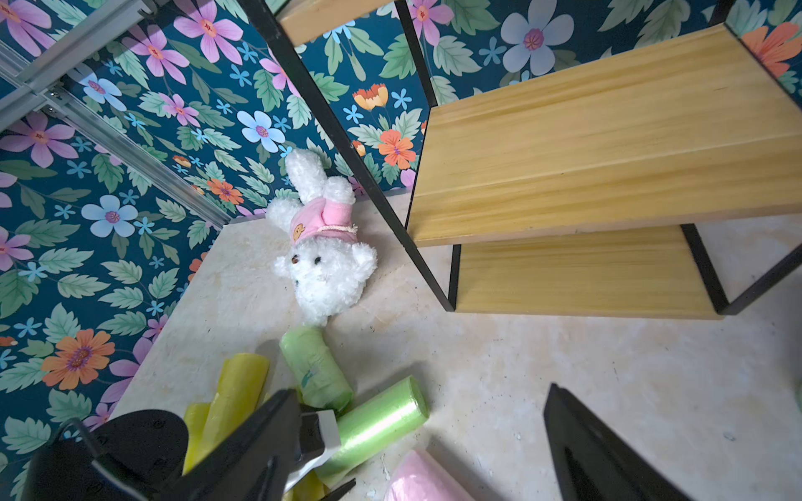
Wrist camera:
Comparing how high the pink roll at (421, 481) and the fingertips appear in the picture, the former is lower.
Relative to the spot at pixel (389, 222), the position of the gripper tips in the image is lower.
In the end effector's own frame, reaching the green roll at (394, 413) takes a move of 28 mm to the left, 202 mm down and 134 mm forward.
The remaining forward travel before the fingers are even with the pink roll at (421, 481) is 85 mm.
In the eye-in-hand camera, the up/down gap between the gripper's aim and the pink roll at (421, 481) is 224 mm down.
